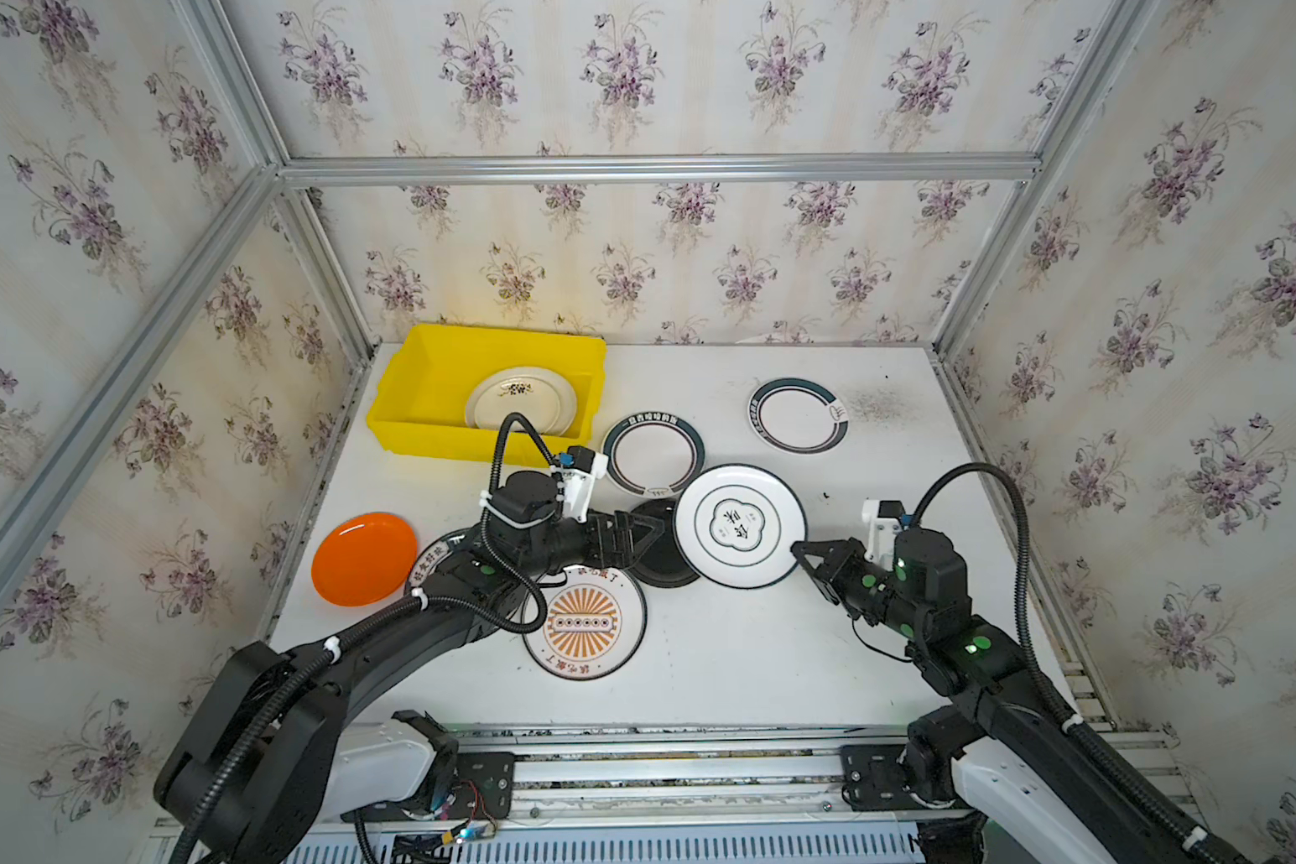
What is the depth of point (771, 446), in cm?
107.0
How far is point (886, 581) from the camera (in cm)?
69.1
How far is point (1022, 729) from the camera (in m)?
0.532
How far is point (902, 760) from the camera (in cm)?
74.9
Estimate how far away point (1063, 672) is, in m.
0.850
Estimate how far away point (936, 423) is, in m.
1.135
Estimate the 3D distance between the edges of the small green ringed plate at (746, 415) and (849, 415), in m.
0.187
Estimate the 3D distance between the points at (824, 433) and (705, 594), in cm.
38.0
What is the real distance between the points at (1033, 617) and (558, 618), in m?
0.693
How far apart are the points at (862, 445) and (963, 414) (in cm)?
25.5
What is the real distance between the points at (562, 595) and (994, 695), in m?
0.552
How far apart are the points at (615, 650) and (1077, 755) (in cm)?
52.3
